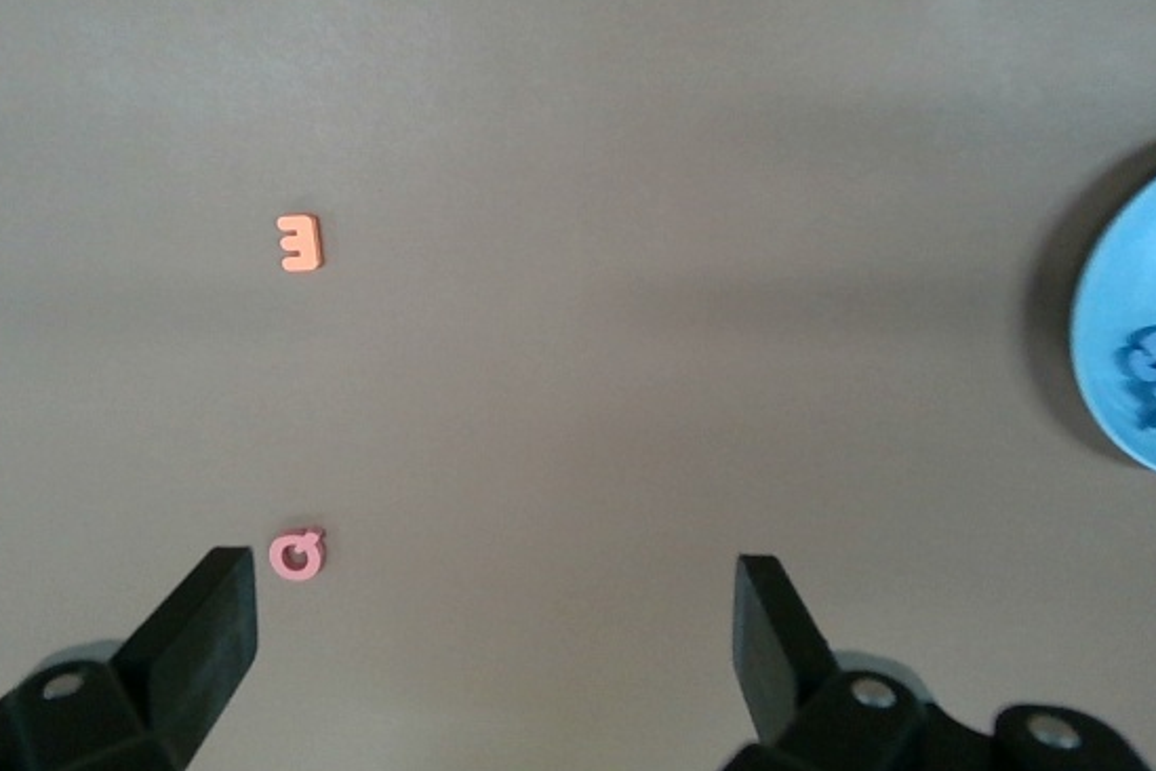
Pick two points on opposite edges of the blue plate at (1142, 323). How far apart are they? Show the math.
Real size ≈ 15.2 cm
Edges: (1143, 188), (1143, 464)
Apparent size = 464 − 188 = 276 px
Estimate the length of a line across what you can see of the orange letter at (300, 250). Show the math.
Real size ≈ 3.1 cm
Edges: (296, 216), (303, 270)
Apparent size = √((303 − 296)² + (270 − 216)²) = 54 px
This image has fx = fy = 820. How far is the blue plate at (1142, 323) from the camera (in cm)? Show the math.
Distance from the camera = focal length × real size / apparent size = 820 × 15.2 / 276 = 45.2 cm
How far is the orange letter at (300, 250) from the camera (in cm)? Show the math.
Distance from the camera = focal length × real size / apparent size = 820 × 3.1 / 54 = 47.1 cm
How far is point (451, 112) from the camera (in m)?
0.449
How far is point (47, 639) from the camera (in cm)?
54.3
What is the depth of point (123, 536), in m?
0.522
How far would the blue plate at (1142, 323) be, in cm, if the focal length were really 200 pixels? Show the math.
Distance from the camera = focal length × real size / apparent size = 200 × 15.2 / 276 = 11.0 cm
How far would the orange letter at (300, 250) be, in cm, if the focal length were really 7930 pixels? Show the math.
Distance from the camera = focal length × real size / apparent size = 7930 × 3.1 / 54 = 455.2 cm
